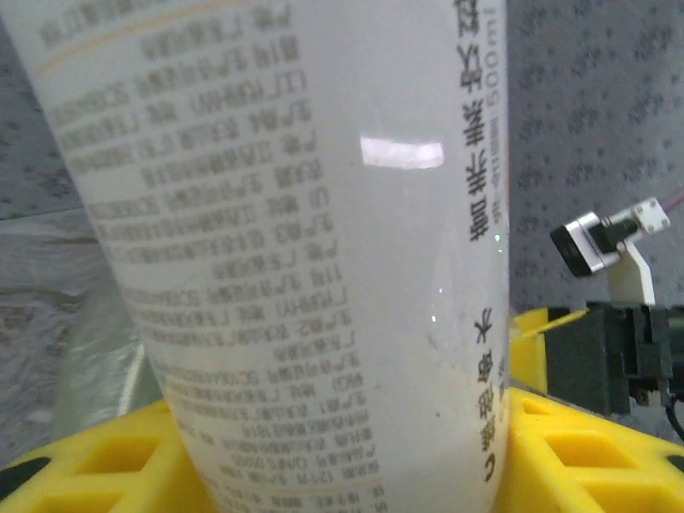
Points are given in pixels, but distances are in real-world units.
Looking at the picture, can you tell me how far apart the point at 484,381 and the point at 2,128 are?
57.5cm

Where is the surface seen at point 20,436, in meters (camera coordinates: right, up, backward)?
(-0.310, -0.170, -0.393)

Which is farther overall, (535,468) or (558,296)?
(558,296)

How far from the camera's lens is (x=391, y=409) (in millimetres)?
57

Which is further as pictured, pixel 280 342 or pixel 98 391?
pixel 98 391

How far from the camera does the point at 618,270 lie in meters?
0.28

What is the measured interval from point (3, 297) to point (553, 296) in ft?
2.73

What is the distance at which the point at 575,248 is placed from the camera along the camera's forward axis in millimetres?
293

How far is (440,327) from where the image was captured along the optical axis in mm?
57

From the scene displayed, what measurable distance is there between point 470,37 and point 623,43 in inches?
28.81

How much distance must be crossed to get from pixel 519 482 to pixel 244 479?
1.83 inches

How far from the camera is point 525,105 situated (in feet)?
2.40

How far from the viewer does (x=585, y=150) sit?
67.7 centimetres

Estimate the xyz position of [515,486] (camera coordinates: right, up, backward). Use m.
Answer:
(0.030, -0.040, -0.073)

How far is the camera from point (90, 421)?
18.3cm

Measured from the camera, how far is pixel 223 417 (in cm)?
5.9

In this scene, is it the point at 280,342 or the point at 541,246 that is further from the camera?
the point at 541,246
